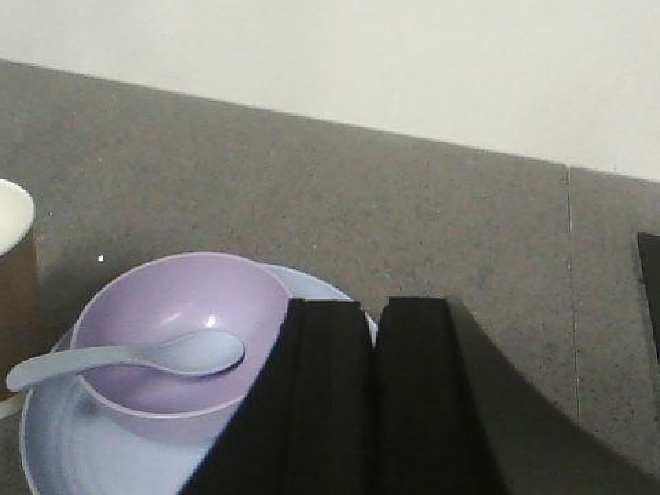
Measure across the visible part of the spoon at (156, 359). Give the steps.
Actual span ≈ 14.7 cm
Endpoints: (5, 382), (243, 347)
Span in pixels = sqrt((243 - 5)^2 + (382 - 347)^2) = 241 px
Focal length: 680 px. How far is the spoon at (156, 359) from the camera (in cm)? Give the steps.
Depth = focal length * actual span / span in pixels = 680 * 14.7 / 241 = 41.5 cm
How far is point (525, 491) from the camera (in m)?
0.065
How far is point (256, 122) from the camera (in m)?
0.739
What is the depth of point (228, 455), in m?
0.076
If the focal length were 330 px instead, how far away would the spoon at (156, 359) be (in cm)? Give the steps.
Depth = focal length * actual span / span in pixels = 330 * 14.7 / 241 = 20.1 cm
